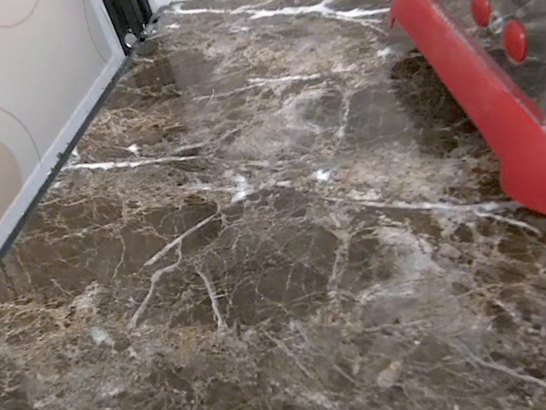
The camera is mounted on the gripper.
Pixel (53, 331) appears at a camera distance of 24.6 cm.
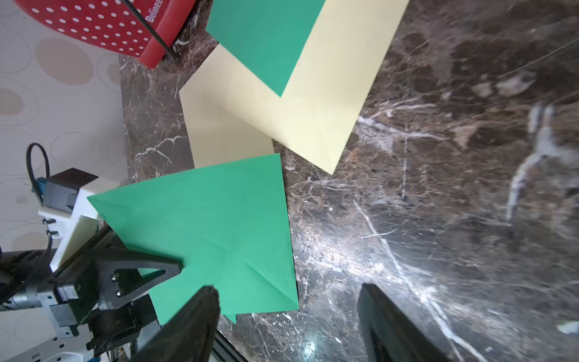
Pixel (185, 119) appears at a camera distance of 38.6 cm.
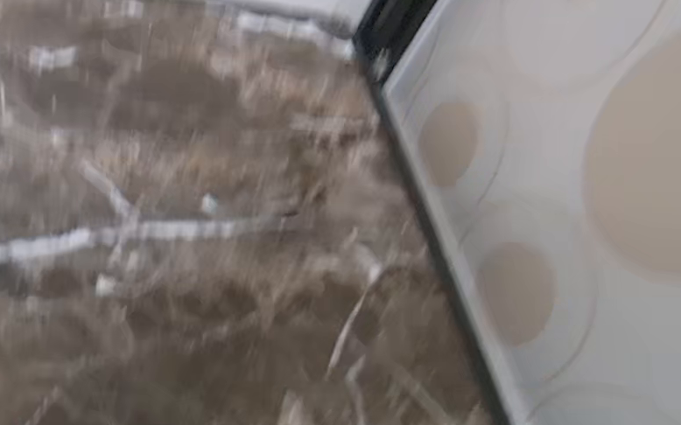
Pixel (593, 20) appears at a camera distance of 38.4 cm.
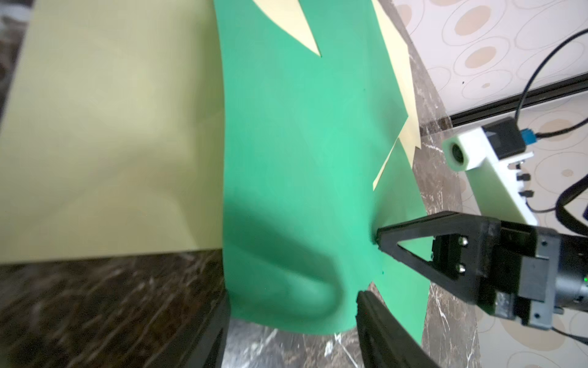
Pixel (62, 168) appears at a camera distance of 6.8 cm.
